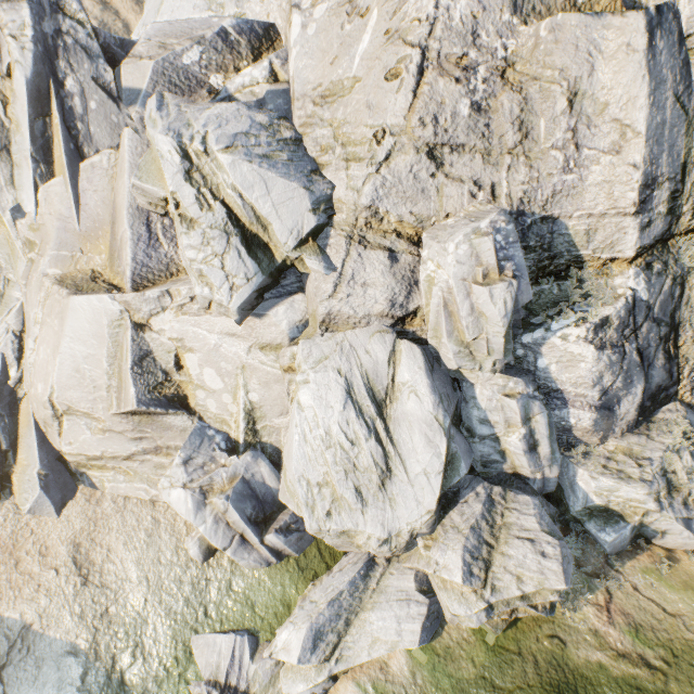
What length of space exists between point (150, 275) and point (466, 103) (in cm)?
1043

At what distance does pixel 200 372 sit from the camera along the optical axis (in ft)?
37.3

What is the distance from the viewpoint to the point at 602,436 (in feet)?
32.7

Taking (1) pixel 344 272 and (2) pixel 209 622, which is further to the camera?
(2) pixel 209 622

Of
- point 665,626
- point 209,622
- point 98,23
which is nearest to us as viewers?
point 665,626

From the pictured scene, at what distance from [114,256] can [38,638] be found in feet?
40.2

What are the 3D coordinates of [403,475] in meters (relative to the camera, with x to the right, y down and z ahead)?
(1.55, 3.49, 9.42)

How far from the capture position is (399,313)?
390 inches

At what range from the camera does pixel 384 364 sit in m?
9.95

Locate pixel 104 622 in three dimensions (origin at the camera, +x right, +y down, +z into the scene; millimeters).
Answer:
(-7677, 8742, 10992)

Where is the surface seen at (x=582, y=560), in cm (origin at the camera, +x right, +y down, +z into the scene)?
(670, 605, 986)

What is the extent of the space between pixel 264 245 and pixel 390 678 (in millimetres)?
12260

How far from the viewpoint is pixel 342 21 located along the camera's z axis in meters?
9.41

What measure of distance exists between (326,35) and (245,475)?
1313 cm

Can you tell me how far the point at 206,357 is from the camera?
11.2 meters

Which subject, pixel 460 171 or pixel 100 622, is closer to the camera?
pixel 460 171

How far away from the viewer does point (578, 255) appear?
364 inches

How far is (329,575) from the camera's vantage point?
10781 millimetres

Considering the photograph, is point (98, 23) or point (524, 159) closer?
point (524, 159)

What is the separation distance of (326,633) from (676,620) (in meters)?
8.87

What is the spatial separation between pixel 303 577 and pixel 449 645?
456 cm

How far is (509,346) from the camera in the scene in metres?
9.19

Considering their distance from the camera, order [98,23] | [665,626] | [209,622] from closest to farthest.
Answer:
[665,626], [209,622], [98,23]
